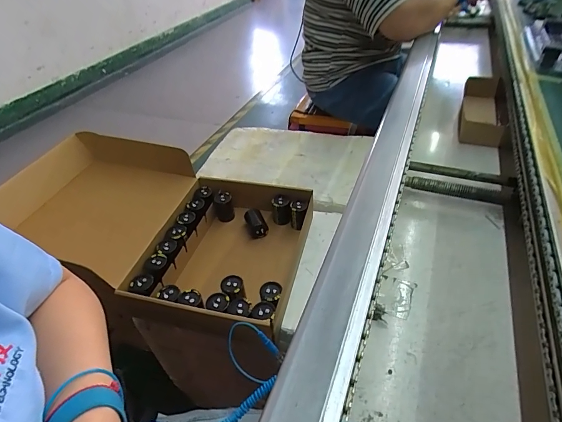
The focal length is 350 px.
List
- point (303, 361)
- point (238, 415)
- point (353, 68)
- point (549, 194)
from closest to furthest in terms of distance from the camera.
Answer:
point (303, 361), point (238, 415), point (549, 194), point (353, 68)

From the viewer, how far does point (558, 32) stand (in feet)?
2.480

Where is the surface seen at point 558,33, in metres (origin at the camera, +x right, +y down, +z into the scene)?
(0.594, -0.380, 0.756)

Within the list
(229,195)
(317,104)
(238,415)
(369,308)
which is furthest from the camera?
(317,104)

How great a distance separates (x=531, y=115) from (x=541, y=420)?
1.308ft

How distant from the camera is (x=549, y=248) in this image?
333 millimetres

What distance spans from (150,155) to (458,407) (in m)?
0.676

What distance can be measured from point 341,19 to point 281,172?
0.535 metres

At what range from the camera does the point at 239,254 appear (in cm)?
65.5

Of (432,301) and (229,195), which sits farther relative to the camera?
(229,195)

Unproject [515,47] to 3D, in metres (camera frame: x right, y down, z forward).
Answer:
(0.482, -0.337, 0.727)

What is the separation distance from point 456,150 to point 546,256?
0.392 meters

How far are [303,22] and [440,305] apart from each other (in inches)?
41.05

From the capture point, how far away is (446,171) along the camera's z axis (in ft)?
1.844

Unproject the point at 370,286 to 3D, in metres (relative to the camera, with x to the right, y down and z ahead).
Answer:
(0.077, 0.065, 0.304)

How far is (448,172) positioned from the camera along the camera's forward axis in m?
0.561

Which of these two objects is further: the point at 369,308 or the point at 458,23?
the point at 458,23

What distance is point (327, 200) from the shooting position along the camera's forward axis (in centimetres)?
76.9

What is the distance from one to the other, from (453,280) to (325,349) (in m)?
0.254

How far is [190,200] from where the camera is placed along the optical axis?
2.354 feet

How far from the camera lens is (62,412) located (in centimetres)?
21.0

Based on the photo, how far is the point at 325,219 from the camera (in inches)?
28.76
